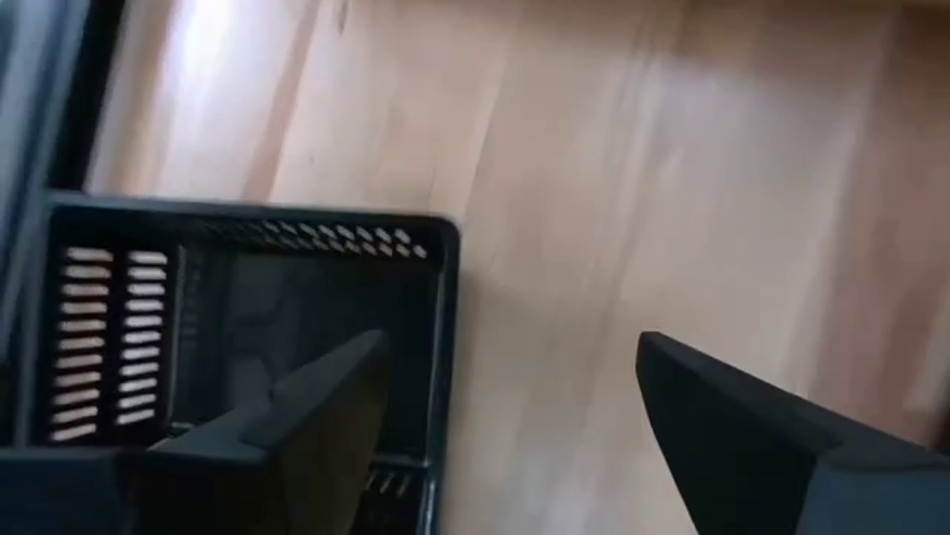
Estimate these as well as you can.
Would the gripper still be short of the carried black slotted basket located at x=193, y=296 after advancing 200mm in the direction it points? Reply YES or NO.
NO.
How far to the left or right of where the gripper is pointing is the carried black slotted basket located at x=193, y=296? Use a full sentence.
The left/right gap between the gripper fingers and the carried black slotted basket located at x=193, y=296 measures 143mm to the left.
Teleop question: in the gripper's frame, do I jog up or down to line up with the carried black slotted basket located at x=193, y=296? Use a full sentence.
To aim directly at the carried black slotted basket located at x=193, y=296, the end effector must shift, in its own frame, down.
